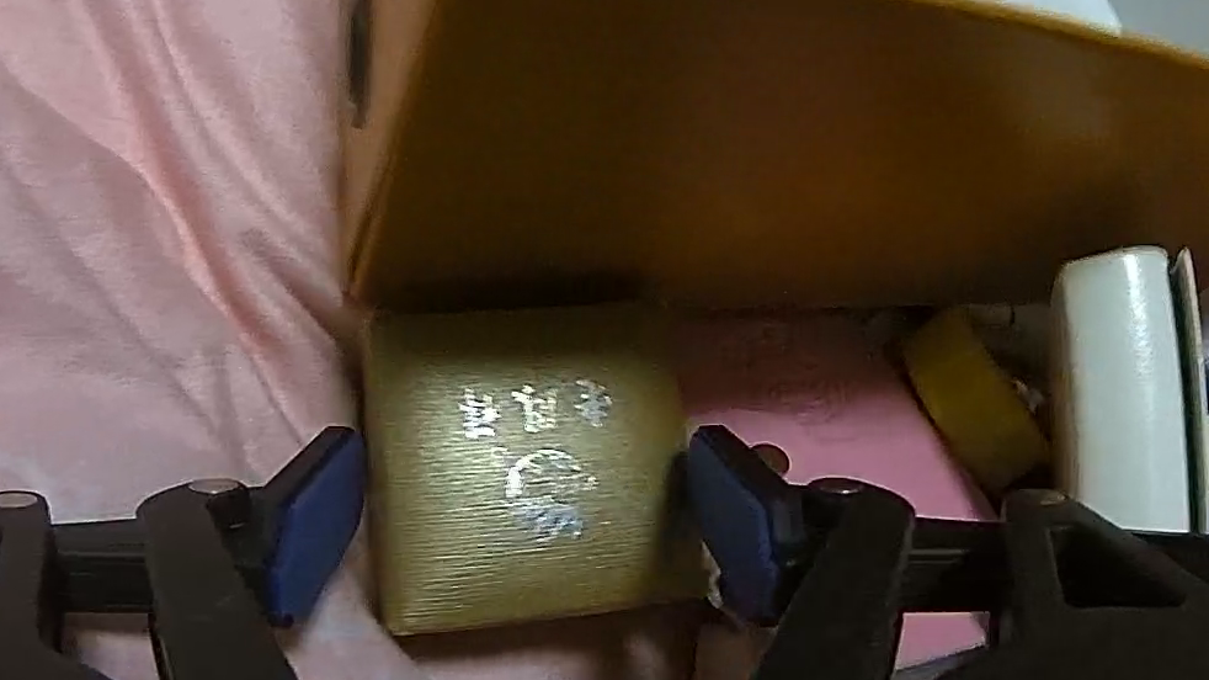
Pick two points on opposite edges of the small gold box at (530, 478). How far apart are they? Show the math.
Real span ~ 5.3 cm
Edge pixels: (519, 309), (540, 622)
Apparent span = sqrt((540 - 519)**2 + (622 - 309)**2) = 314 px
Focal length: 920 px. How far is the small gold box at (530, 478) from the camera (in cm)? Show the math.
Distance from the camera = focal length * real span / apparent span = 920 * 5.3 / 314 = 15.5 cm
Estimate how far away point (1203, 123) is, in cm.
13.0
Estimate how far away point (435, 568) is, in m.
0.14
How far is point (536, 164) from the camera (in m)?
0.12
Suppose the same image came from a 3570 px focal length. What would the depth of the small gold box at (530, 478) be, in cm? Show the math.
Distance from the camera = focal length * real span / apparent span = 3570 * 5.3 / 314 = 60.3 cm
